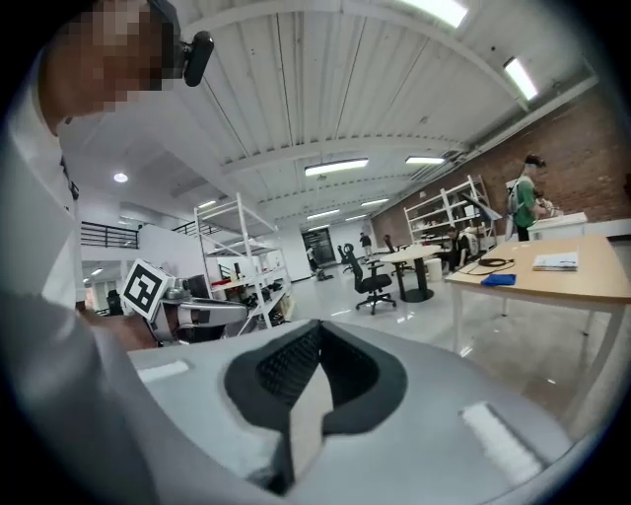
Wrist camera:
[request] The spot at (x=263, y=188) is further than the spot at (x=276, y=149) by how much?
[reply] Around 1.14 metres.
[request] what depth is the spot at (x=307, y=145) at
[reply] Around 2.11 metres.
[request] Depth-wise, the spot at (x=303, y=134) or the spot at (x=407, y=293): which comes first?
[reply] The spot at (x=303, y=134).
